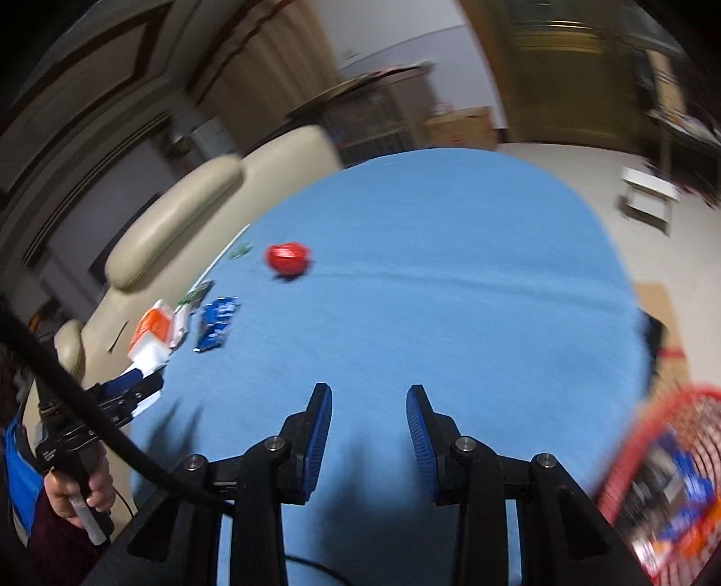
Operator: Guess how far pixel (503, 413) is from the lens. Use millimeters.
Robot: Depth: 158 millimeters.
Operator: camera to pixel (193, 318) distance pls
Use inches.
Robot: The depth is 19.5 inches.
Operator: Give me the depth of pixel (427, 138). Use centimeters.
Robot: It's roughly 178.2 centimeters from the lens.
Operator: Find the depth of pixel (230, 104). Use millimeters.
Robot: About 2801 millimeters from the camera.
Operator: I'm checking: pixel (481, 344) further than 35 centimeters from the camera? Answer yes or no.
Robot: no
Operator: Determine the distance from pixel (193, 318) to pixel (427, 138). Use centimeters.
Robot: Best guess: 206.9 centimeters.
